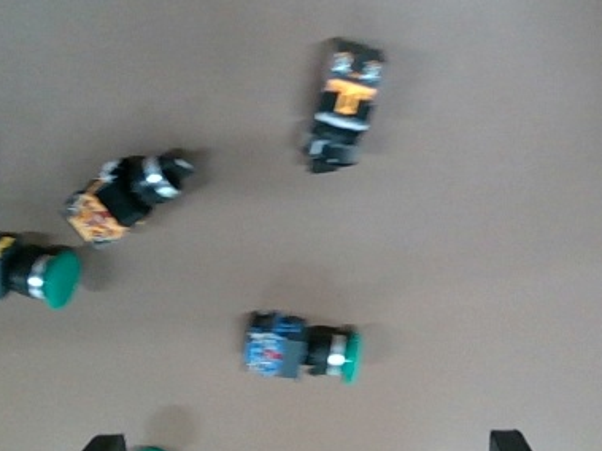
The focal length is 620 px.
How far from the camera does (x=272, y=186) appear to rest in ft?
1.297

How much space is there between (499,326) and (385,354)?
0.282 ft

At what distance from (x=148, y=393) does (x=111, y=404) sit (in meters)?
0.032

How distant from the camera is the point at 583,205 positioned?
39.2 centimetres

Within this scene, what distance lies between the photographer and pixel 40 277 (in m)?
0.398

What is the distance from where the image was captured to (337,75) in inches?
13.00

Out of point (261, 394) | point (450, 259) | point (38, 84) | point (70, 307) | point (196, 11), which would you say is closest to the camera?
point (196, 11)

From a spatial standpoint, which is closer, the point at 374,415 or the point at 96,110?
the point at 96,110

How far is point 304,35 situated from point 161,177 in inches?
4.60

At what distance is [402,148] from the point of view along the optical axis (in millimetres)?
380

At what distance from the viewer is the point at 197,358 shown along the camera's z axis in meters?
0.460

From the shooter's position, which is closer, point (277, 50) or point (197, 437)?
point (277, 50)

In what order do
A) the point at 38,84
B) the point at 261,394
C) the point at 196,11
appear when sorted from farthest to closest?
the point at 261,394, the point at 38,84, the point at 196,11

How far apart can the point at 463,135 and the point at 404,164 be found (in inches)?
1.59

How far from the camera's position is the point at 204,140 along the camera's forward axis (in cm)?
38.4

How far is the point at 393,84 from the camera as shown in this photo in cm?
36.2

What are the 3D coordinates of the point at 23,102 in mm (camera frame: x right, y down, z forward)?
(-165, -74, 379)

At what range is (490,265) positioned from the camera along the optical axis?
41.4 centimetres

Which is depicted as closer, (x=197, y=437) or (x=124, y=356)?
(x=124, y=356)

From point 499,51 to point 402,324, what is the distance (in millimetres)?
200

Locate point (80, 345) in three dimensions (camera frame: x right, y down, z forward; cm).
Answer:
(-15.9, 8.7, 45.9)

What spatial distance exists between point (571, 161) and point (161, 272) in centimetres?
28.1

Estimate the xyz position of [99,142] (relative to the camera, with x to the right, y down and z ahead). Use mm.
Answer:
(-123, -51, 388)
